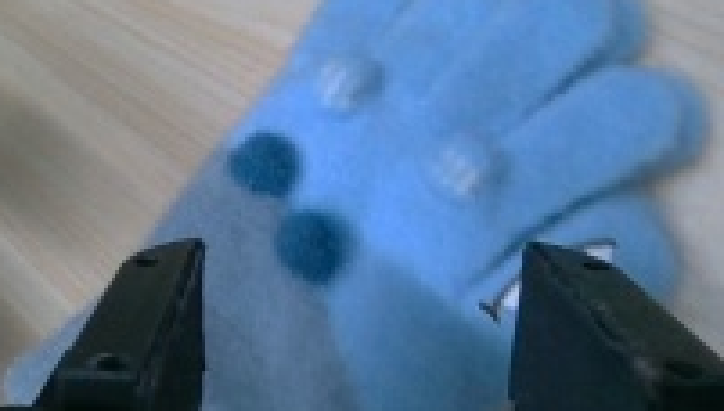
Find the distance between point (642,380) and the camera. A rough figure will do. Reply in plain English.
The depth is 72 mm.
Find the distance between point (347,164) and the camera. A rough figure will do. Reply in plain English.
The depth is 147 mm.
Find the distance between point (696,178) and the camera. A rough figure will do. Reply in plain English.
The depth is 151 mm.
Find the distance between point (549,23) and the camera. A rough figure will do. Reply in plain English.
The depth is 160 mm.
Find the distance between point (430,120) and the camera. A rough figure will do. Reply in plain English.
The depth is 154 mm.
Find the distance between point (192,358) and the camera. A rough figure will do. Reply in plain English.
The depth is 91 mm.
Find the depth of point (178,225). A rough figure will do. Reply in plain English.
It's about 146 mm away.
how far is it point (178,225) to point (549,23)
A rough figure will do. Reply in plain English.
Close to 83 mm.
